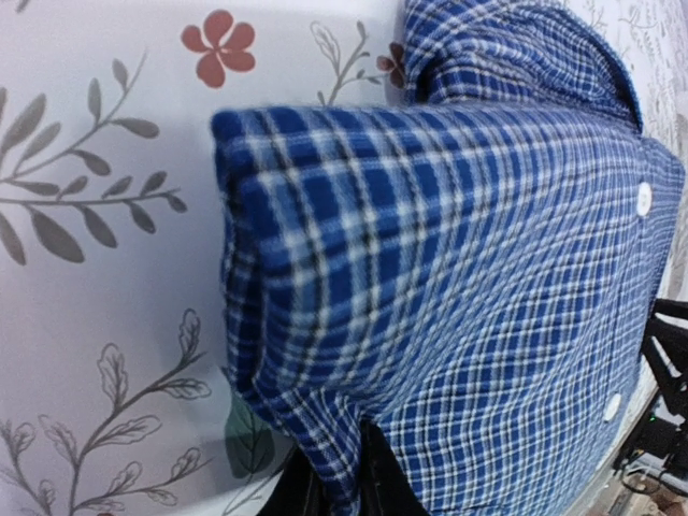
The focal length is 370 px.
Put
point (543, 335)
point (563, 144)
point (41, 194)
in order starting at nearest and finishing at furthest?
point (41, 194)
point (563, 144)
point (543, 335)

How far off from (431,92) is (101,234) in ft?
0.27

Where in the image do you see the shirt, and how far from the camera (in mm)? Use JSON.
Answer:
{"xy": [462, 269], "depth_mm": 69}

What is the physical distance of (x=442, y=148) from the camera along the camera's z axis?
6.0 centimetres

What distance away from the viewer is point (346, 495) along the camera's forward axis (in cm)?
6.9

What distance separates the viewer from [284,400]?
0.218ft

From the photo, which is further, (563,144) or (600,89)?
(600,89)

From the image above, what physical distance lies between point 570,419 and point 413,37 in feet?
0.50

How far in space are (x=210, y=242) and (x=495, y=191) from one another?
58mm

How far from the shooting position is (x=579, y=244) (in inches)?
3.91

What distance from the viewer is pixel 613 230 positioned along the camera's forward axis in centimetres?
10.7

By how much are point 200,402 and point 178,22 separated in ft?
0.28

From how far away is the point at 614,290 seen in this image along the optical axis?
0.12 m

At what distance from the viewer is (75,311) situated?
0.198 ft

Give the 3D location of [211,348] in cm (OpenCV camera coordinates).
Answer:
(-2.9, 2.1, 7.6)

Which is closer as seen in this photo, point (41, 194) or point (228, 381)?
point (41, 194)

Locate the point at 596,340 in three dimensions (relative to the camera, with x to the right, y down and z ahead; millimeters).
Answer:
(103, 35, 121)

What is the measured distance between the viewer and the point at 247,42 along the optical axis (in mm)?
68
